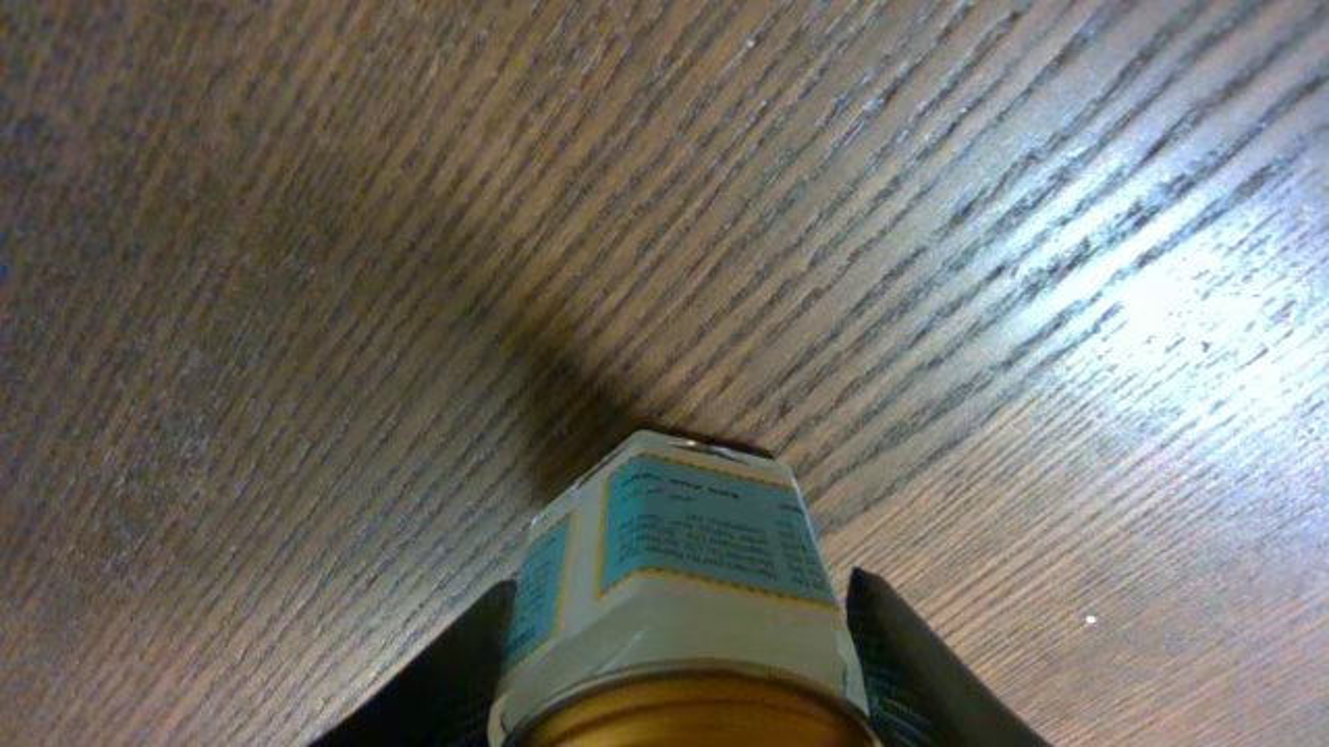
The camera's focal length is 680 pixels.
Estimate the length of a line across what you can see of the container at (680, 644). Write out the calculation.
Actual size ≈ 3.9 cm
Opposite edges: (518, 589), (831, 589)
Size in the image = 831 − 518 = 313 px
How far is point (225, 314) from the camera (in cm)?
8.8
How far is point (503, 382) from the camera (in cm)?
9.4
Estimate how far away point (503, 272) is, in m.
0.087
